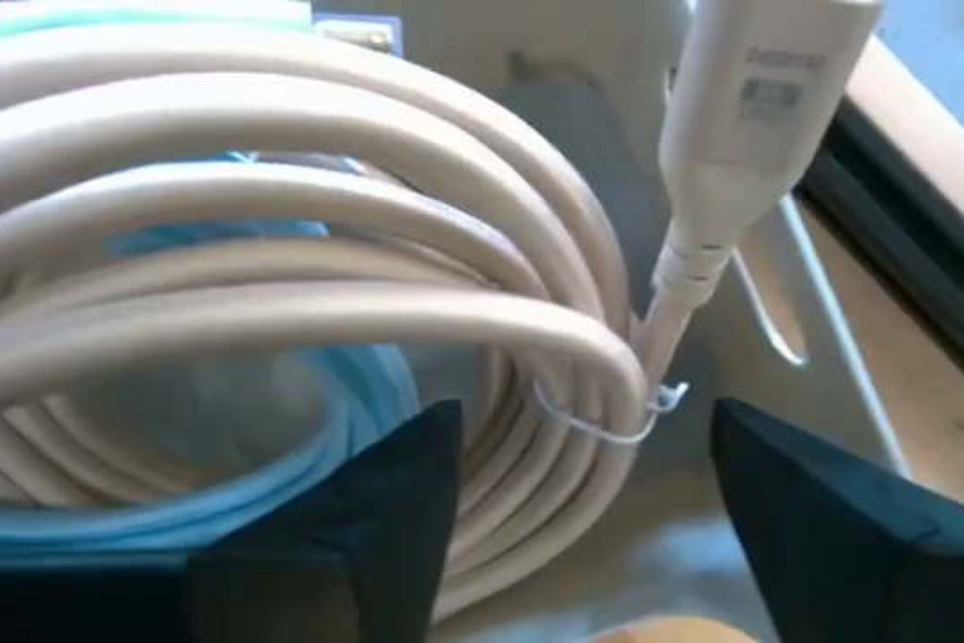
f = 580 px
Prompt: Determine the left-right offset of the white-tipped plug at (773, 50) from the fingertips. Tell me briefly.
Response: Around 1.9 cm right.

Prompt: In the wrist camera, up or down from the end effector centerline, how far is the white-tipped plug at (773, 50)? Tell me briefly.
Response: Go 6.2 cm up.

